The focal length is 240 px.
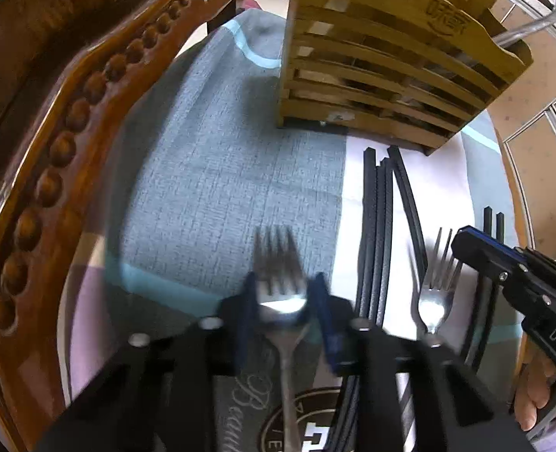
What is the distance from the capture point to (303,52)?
0.322ft

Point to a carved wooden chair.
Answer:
[71, 134]

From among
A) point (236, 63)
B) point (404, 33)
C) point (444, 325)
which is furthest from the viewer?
point (236, 63)

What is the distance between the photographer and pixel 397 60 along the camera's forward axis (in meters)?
0.092

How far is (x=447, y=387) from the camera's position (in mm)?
42

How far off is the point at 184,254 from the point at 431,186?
7.38 inches

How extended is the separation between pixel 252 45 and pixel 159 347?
0.244 meters

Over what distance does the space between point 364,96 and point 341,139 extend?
0.144ft

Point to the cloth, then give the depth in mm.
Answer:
(226, 173), 146 mm

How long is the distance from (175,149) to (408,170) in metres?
0.173

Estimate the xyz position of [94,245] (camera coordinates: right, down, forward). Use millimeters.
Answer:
(-81, 9, 82)

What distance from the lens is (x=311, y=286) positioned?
115 mm

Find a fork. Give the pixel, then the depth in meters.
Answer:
[281, 278], 0.124 meters

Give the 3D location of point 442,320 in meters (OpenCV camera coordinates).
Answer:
(0.115, 0.068, 0.129)

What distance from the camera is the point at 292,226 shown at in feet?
0.465

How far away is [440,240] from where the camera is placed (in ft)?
0.489

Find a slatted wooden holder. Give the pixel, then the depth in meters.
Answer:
(394, 68), 0.098 meters

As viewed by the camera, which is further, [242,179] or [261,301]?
[242,179]

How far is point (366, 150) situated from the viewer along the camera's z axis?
16.3 cm

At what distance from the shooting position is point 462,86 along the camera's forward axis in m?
0.096

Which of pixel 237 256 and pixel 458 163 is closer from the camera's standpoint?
pixel 237 256
